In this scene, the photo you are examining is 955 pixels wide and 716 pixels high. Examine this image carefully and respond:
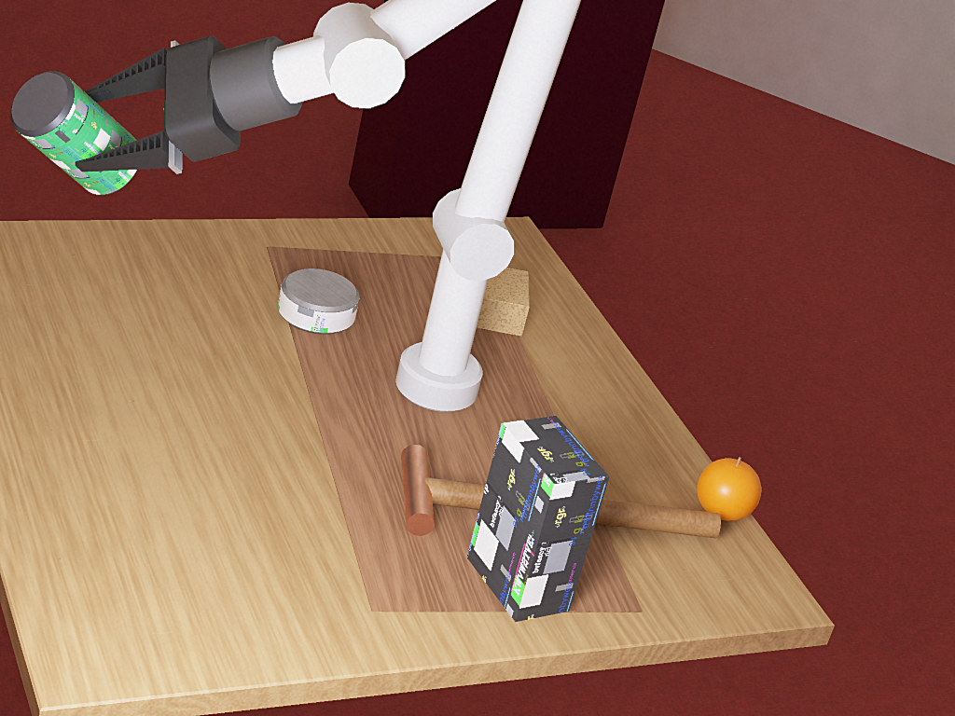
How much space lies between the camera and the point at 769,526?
3.27 meters

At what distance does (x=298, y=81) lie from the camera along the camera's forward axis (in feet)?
5.69

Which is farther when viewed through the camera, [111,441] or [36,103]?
[111,441]

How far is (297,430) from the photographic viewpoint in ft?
6.54

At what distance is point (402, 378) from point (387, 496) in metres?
0.18

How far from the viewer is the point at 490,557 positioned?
6.022 feet

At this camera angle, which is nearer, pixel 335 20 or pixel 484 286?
pixel 335 20

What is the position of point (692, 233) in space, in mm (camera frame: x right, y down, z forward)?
(438, -254, 4092)

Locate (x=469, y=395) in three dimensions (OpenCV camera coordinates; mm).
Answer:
(-8, 39, 2073)

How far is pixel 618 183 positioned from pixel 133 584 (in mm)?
2600

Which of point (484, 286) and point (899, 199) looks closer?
point (484, 286)

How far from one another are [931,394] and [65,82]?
2.33 metres

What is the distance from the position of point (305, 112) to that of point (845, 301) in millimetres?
1178

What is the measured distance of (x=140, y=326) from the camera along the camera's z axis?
2092mm

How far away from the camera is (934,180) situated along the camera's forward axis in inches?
179.71

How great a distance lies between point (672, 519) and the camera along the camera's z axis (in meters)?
1.96

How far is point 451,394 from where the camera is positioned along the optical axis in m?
2.06
